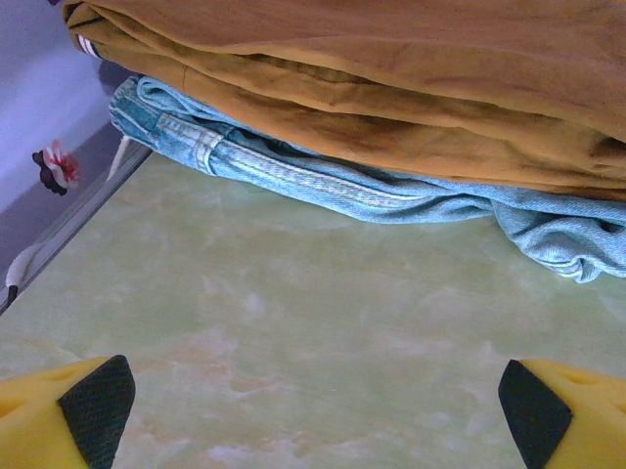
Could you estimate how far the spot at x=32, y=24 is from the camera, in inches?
The camera is 11.0 inches from the spot at x=32, y=24.
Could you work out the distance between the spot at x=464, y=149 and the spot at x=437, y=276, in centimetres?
It comes to 6.8 centimetres.
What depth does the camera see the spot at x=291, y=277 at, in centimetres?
The depth is 21.2 centimetres.
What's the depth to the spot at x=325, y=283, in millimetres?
Roughly 208 millimetres from the viewpoint.
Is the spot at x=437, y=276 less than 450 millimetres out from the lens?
yes
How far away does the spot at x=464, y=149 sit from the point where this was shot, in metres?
Approximately 0.200 metres.
